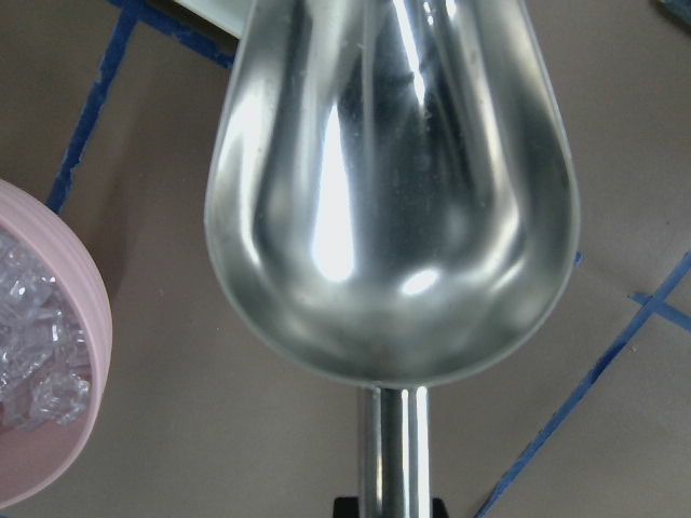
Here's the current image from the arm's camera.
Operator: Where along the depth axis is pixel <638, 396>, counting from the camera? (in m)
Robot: 0.394 meters
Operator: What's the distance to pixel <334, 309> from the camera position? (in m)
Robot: 0.122 meters
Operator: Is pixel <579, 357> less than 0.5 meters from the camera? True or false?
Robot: true
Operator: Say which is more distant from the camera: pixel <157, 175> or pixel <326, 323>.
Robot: pixel <157, 175>
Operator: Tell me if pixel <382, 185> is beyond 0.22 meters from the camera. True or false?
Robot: false
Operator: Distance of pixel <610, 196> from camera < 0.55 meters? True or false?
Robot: true
